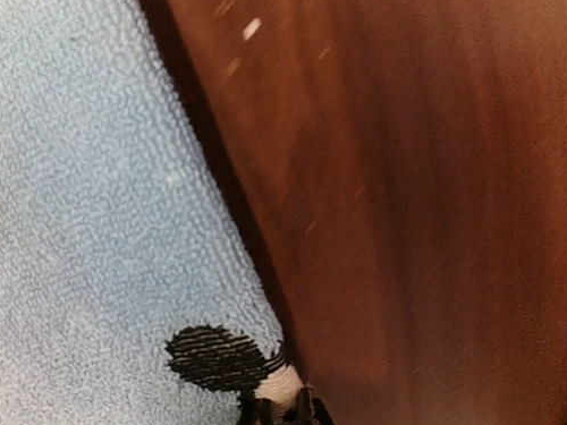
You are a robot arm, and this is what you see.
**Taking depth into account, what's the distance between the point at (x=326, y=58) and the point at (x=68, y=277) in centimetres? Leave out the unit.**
6.5

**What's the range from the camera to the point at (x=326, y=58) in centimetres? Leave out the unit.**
7.0

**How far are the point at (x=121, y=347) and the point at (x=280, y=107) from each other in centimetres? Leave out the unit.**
5.8

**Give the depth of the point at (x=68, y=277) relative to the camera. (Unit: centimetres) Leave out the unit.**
6.5

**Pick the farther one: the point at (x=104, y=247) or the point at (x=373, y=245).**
point at (x=373, y=245)

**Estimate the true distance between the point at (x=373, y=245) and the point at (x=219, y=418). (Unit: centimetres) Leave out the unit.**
5.5

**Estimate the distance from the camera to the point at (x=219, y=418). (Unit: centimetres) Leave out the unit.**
8.2

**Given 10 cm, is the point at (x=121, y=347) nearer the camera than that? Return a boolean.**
True

